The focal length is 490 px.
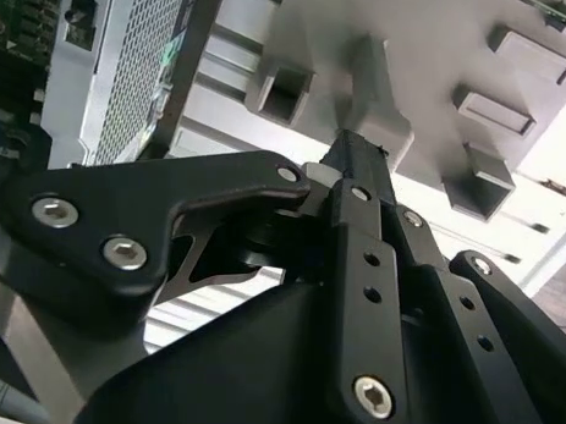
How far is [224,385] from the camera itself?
6.7 centimetres

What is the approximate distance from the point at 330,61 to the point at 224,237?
25.6 centimetres

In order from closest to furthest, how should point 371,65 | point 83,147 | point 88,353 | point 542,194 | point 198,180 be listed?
point 88,353 → point 198,180 → point 83,147 → point 371,65 → point 542,194

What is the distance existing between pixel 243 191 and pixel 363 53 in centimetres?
24.1

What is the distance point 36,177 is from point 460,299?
0.262 ft

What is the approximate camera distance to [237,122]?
38.1 cm

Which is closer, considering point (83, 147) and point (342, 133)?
point (342, 133)

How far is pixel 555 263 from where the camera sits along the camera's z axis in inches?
16.71

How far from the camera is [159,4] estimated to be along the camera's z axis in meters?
0.238

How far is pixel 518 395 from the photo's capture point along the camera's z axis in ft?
0.246

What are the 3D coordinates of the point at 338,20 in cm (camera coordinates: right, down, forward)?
(3.7, -13.0, 32.0)

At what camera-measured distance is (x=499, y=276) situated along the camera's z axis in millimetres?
117

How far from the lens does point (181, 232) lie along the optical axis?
3.77 inches

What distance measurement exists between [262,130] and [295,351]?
31.8 centimetres

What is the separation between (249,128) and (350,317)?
1.046ft

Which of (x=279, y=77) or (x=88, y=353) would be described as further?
(x=279, y=77)

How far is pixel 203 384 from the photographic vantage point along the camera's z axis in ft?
0.215

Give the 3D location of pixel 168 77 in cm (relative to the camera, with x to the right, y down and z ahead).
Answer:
(-7.9, -9.3, 33.8)

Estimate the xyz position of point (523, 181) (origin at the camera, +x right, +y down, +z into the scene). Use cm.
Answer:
(19.9, -2.5, 38.4)

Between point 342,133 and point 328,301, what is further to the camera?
point 342,133

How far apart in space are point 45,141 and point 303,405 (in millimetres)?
354

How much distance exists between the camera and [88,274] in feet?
0.231

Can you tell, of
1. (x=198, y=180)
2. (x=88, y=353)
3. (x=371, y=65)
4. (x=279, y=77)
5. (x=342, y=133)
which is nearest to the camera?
(x=88, y=353)
